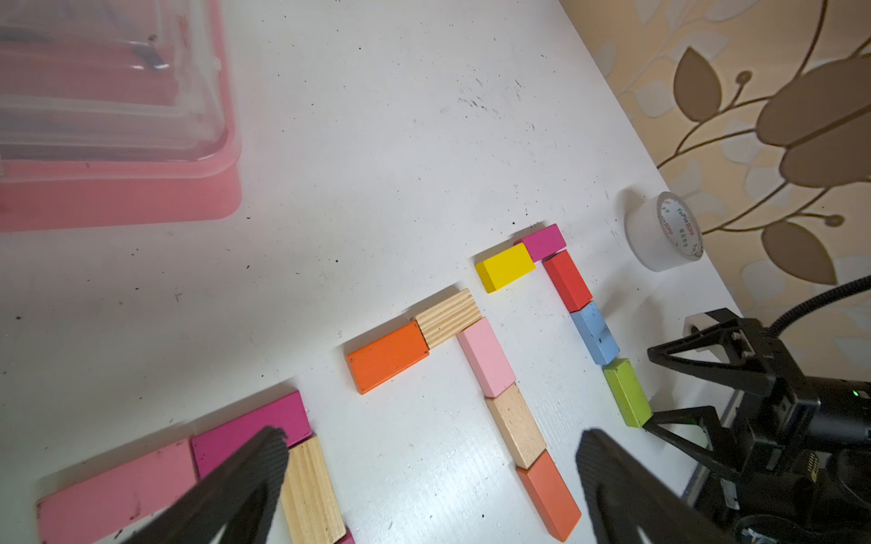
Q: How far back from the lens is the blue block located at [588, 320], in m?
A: 0.332 metres
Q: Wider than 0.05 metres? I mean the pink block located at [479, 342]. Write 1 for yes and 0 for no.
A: 0
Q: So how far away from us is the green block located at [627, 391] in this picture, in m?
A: 0.326 metres
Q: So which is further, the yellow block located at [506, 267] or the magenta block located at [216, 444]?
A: The yellow block
